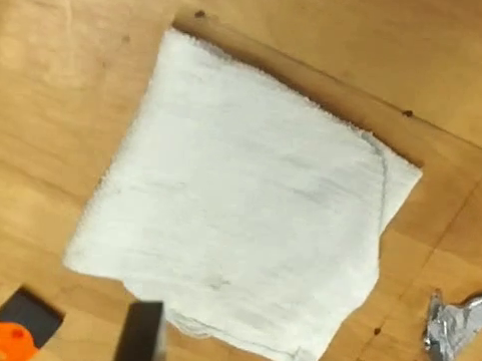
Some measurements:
More than 0.1 m wide: is that true of the white cloth at (251, 194)?
Options: Yes | No
Answer:
Yes
the depth at the silver scrap at (456, 321)?
Options: 0.53 m | 0.94 m | 0.30 m | 1.69 m
Answer:
0.53 m
